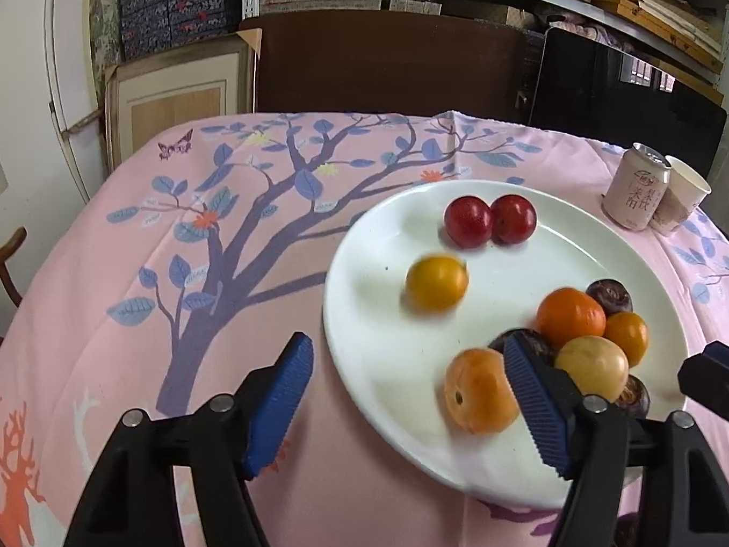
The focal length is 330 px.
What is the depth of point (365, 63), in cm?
87.5
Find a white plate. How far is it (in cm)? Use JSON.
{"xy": [392, 357], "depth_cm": 18.4}
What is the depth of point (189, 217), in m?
0.262
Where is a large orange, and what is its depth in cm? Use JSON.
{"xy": [569, 314], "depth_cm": 17.4}
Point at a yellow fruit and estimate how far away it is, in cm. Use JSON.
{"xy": [438, 280], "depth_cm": 19.3}
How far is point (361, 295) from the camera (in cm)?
20.3
